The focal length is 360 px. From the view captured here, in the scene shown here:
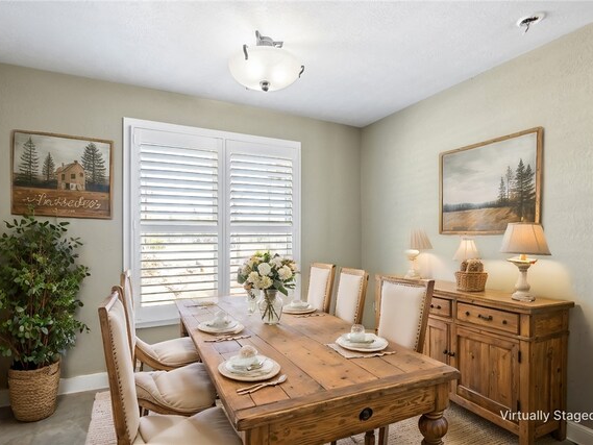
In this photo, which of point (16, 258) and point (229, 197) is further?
point (229, 197)

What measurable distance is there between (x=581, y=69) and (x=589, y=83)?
0.12 m

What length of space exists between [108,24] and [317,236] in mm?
2813

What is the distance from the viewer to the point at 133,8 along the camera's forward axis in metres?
2.14

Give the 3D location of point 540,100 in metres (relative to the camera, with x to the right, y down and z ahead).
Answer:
(1.76, -0.88, 2.64)

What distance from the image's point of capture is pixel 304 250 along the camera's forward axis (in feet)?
13.4

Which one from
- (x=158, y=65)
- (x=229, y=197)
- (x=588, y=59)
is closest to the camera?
(x=588, y=59)

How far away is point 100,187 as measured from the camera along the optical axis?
3.10 metres

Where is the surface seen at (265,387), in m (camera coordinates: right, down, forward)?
(-0.12, 0.63, 1.35)

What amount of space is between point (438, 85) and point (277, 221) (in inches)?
80.9

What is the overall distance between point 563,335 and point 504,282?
529 millimetres

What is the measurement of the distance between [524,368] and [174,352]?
2245mm

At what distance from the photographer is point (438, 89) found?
3.38 metres

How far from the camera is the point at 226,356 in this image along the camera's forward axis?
1678 millimetres

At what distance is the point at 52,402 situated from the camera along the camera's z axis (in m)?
2.61

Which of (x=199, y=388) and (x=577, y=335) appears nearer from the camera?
(x=199, y=388)

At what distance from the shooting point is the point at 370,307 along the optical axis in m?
4.39

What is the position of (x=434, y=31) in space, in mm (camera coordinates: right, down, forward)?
(920, -1279, 2416)

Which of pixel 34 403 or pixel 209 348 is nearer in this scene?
pixel 209 348

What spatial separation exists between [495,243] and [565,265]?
525 mm

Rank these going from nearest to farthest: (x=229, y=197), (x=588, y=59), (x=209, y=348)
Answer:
(x=209, y=348)
(x=588, y=59)
(x=229, y=197)

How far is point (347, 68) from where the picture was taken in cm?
294

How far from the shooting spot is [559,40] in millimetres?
2525
